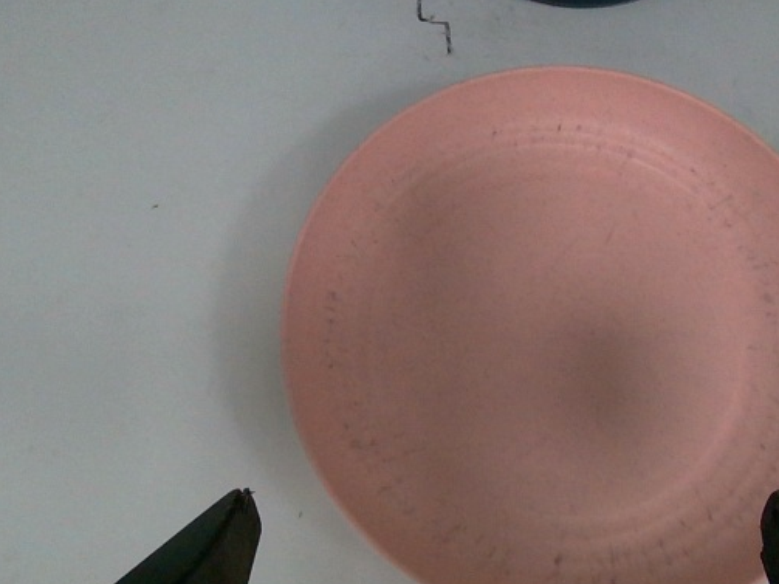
Robot, how far forward along the approach axis is the pink plate @ (576, 324) from your fingertips?
1: 15.6 centimeters
2: 7.8 centimeters
3: 31.2 centimeters
4: 3.9 centimeters

1: 15.6 centimeters

gripper has to go left to reach the pink plate @ (576, 324)?
1: Yes
2: No

2: No

